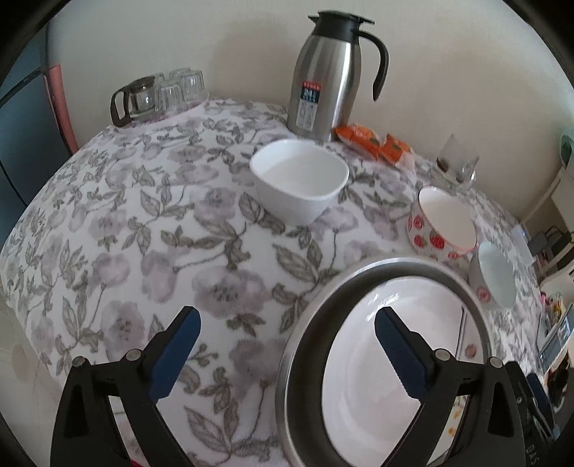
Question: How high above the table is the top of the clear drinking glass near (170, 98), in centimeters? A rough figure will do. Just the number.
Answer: 9

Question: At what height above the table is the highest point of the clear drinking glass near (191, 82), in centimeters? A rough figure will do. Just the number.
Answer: 9

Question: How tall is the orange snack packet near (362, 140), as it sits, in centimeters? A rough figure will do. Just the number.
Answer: 4

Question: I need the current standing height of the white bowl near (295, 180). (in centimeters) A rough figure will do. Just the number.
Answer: 6

